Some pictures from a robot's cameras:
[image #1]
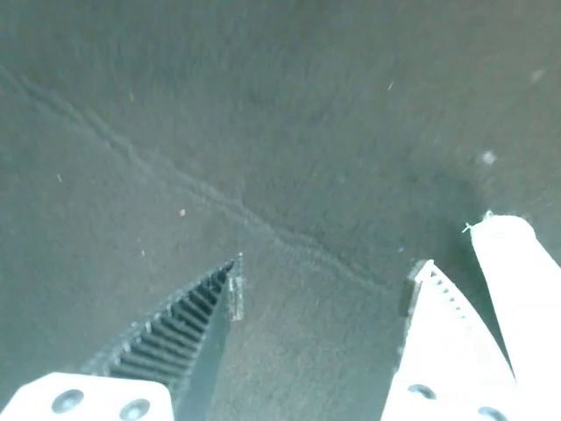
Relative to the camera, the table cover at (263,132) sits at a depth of 209mm.
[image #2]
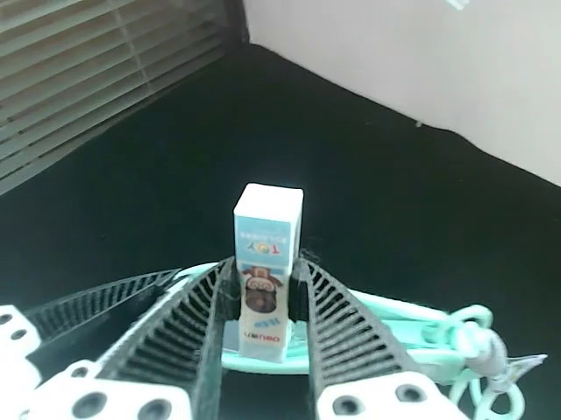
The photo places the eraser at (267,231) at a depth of 121mm.
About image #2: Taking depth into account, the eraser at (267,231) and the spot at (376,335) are 44mm apart.
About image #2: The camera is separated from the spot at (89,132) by 575mm.
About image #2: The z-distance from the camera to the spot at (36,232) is 468mm.
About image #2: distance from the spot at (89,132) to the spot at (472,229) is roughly 523mm
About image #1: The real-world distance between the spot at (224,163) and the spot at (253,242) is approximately 45mm.
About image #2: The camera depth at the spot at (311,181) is 451mm.
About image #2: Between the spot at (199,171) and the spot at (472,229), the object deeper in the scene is the spot at (199,171).
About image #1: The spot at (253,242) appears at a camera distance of 211mm.
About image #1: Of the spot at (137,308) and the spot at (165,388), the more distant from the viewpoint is the spot at (137,308).
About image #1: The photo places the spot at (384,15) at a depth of 212mm.
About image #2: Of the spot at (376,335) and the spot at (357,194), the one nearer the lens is the spot at (376,335).
